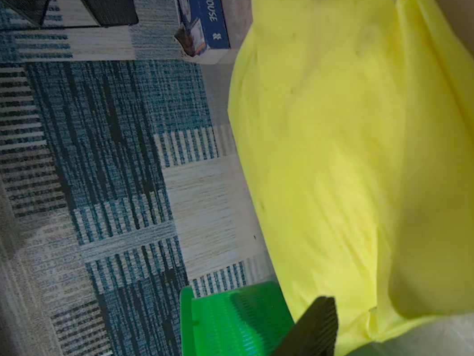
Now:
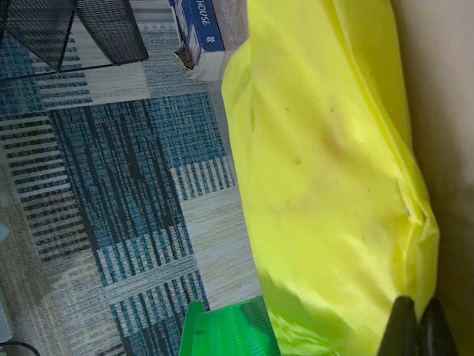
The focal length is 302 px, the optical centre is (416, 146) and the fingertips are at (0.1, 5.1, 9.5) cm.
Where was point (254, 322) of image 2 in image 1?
[247, 319]
